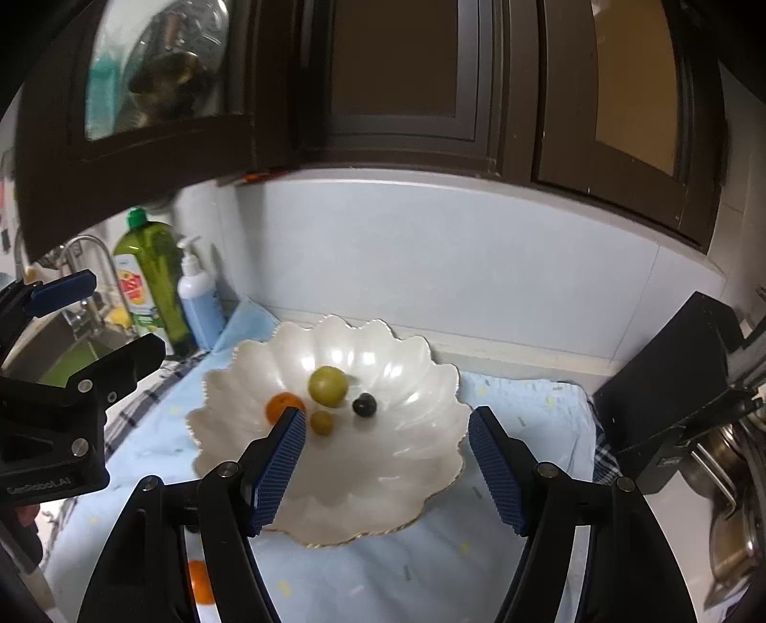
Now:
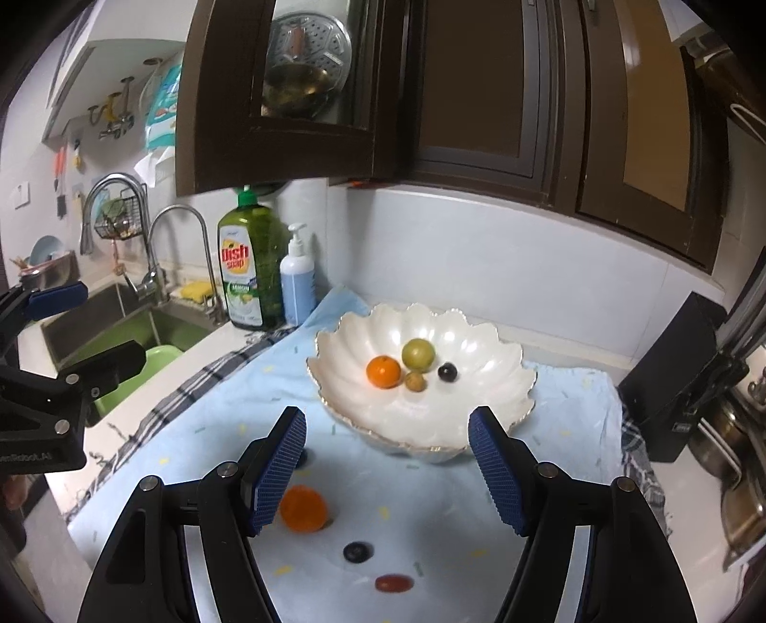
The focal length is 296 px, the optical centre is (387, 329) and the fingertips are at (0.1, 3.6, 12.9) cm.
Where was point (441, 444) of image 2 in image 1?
[353, 503]
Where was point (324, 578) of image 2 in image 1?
out of view
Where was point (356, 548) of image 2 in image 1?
out of view
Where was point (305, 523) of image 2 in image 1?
[201, 598]
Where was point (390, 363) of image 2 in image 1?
[292, 401]
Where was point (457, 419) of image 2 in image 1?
[375, 468]
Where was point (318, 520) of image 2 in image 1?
[212, 596]
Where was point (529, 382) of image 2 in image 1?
[462, 427]
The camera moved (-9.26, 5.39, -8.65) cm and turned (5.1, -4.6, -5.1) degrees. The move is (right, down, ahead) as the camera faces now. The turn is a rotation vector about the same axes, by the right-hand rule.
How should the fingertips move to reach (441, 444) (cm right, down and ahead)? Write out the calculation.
Match in image 1: (353, 503)
Lens distortion: too large to triangulate
Estimated depth ≈ 30.9 cm
Right of the camera ≈ 6.1 cm
Down from the camera ≈ 12.8 cm
From the fingertips = (right, down, depth) - fingertips = (6.1, 12.8, 30.9) - (0.1, 3.6, 12.9) = (6.0, 9.2, 18.0) cm
Between the fingers? no
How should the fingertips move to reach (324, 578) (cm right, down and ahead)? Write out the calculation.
Match in image 1: out of view, so can't triangulate
Estimated depth ≈ 17.9 cm
Right of the camera ≈ -5.2 cm
Down from the camera ≈ 20.8 cm
From the fingertips = (right, down, depth) - fingertips = (-5.2, 20.8, 17.9) - (0.1, 3.6, 12.9) = (-5.3, 17.2, 5.0) cm
Between the fingers? no
